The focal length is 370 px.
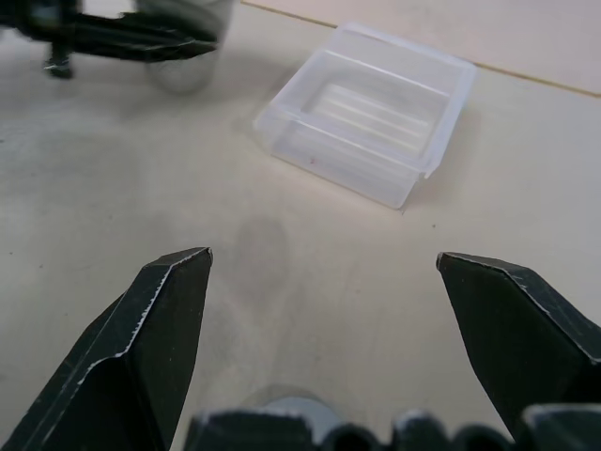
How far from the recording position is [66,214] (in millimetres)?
205

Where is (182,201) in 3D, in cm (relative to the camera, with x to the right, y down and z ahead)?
(-6.3, -1.3, 21.6)

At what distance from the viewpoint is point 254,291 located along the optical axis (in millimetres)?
190

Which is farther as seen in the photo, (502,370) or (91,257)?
(91,257)

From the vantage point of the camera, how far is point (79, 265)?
0.627 feet

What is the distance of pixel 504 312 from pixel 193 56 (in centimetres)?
23.0

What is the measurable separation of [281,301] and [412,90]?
0.189m

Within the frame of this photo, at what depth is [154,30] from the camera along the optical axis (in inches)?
8.26

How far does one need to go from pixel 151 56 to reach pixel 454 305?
21.2cm

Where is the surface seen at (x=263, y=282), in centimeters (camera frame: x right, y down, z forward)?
(-1.4, 3.0, 19.3)

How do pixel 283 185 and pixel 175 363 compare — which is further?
pixel 283 185

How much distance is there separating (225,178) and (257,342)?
0.331ft

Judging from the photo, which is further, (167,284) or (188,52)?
(188,52)

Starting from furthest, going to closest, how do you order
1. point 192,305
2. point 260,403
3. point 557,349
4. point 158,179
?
1. point 158,179
2. point 260,403
3. point 192,305
4. point 557,349

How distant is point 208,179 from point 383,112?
5.23 inches

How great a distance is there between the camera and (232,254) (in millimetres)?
201

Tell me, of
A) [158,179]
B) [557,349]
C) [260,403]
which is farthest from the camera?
[158,179]

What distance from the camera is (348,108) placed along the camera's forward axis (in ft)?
0.865

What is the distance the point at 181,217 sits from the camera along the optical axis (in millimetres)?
210

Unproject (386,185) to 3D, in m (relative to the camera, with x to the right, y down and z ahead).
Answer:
(0.058, -0.023, 0.227)

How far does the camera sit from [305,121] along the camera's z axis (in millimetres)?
238

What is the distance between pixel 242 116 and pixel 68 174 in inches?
4.46

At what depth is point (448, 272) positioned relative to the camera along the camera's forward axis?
0.099 meters
